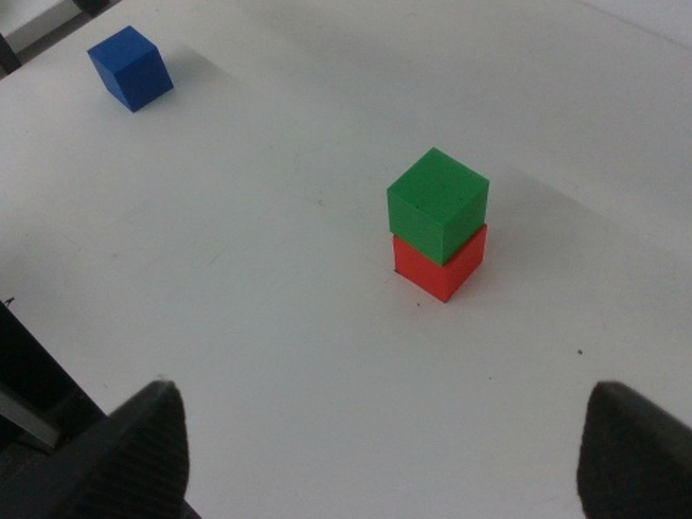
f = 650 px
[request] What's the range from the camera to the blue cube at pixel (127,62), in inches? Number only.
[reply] 23.8
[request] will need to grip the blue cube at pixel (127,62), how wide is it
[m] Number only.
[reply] 0.059
